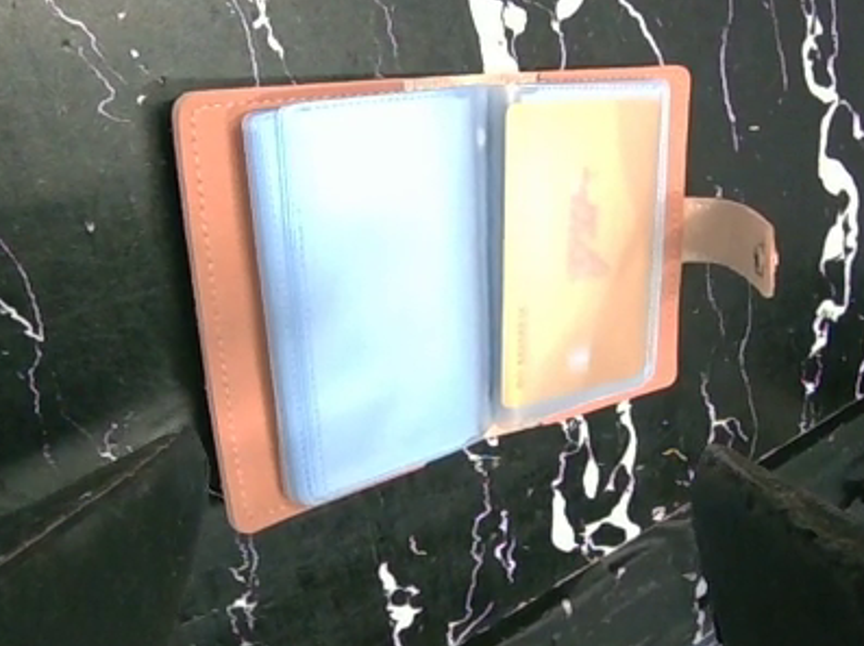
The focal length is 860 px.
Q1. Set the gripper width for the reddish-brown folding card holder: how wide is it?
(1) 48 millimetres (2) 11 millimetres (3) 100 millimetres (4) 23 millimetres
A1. 3

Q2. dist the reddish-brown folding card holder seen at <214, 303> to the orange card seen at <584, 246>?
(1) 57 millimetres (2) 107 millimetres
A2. 2

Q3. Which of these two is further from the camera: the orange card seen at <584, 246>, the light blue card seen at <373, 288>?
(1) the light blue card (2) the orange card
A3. 2

